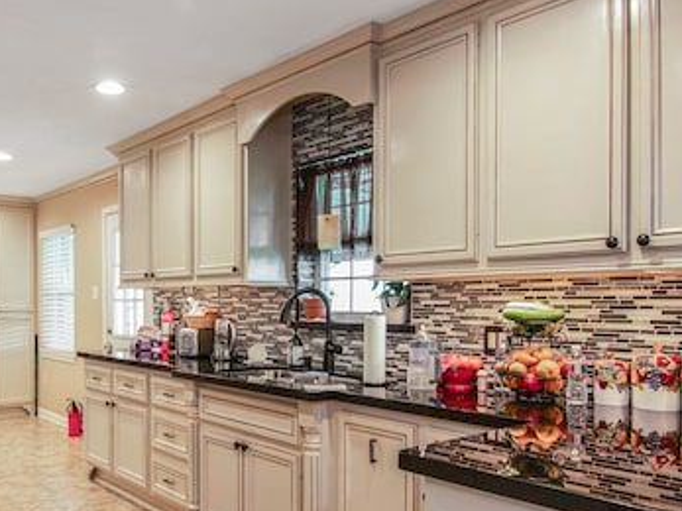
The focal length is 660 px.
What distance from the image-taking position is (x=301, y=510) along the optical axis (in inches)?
100

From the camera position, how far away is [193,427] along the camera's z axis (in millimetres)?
3145

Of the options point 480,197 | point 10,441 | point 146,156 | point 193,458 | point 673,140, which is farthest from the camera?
point 10,441

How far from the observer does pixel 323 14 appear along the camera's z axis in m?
2.72

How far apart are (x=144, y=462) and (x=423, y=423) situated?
2.06 metres

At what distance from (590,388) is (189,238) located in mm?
2369

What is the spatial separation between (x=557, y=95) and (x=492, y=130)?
0.24m

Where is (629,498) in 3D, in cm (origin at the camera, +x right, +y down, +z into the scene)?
(50, 43, 122)

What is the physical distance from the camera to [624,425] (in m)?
1.98

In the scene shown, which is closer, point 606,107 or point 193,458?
point 606,107

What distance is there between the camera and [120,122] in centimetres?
405

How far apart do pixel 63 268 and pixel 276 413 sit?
4394mm

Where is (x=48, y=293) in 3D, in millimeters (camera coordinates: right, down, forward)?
(-3042, 390, 6497)

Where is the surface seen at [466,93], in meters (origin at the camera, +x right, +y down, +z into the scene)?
(0.44, -0.58, 2.53)

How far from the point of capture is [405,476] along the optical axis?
7.49ft

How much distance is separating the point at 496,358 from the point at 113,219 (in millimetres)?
3872

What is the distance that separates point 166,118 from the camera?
3994mm

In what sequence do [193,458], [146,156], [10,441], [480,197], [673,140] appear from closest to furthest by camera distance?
[673,140] < [480,197] < [193,458] < [146,156] < [10,441]

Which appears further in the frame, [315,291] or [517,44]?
[315,291]

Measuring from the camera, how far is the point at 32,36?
272 cm

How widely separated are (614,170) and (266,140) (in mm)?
1882

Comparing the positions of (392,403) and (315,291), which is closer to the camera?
(392,403)

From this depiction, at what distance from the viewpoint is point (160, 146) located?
4129 mm
